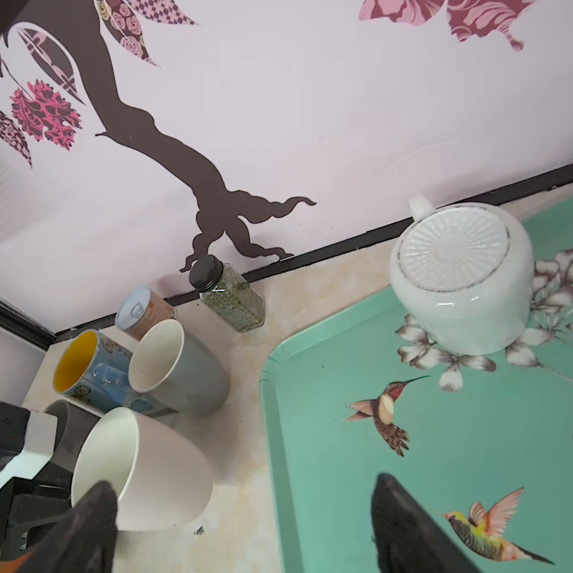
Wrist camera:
If a photographer sorted just the white mug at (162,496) and the dark-lidded jar into near and far layers, would the dark-lidded jar go in the foreground or the background?
the background
Using a heat-style depth colormap where near is light and far is dark, would the white mug or the dark-lidded jar be the lighter patch? Answer the dark-lidded jar or the white mug.
the white mug
In a NumPy image array indexed as img[row, col] with row 0 at the top, is the row index of the white mug smaller than that of the dark-lidded jar?
no
If you swept your eyes up from the bottom edge of the picture, which of the white mug or the dark-lidded jar would you come to first?
the white mug
